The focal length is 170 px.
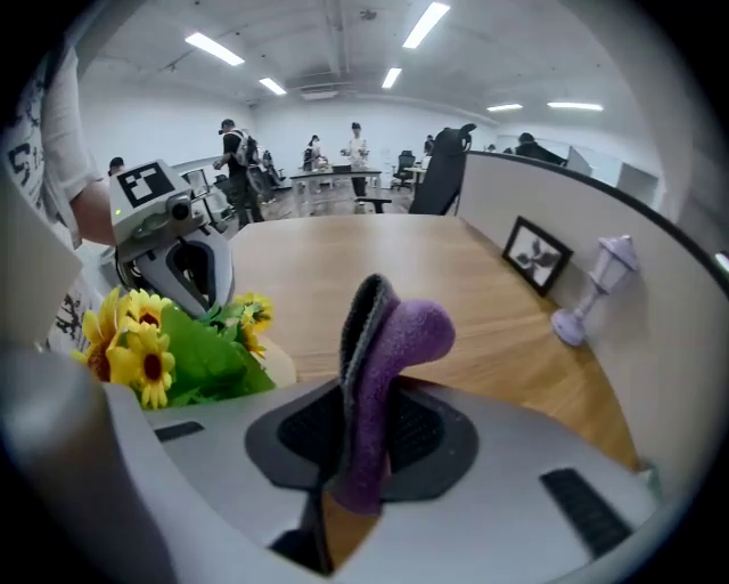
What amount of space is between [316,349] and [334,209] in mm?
3426

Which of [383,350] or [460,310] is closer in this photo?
[383,350]

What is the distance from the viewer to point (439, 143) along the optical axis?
784 millimetres

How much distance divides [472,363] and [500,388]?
4.6 centimetres

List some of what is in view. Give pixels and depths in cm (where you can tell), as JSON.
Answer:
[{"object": "cloth", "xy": [393, 342], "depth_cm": 7.9}, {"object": "small white lamp", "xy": [598, 290]}]

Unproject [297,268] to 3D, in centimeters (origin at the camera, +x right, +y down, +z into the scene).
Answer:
(-13.2, -3.9, 32.8)

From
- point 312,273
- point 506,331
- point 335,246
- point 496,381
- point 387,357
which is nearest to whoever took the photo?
point 387,357

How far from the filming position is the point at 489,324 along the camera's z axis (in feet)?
0.719

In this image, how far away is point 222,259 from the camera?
0.475ft

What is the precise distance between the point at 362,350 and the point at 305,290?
8.77 inches

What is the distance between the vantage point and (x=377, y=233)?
1.468 feet

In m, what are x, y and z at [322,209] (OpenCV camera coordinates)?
(-0.821, -1.574, 3.206)

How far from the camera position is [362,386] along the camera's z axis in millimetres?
77

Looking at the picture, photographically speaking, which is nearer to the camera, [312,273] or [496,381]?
[496,381]

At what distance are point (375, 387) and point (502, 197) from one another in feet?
1.785

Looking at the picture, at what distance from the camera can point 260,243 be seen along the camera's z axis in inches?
16.79

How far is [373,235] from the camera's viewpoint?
0.435m

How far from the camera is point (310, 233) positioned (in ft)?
1.493
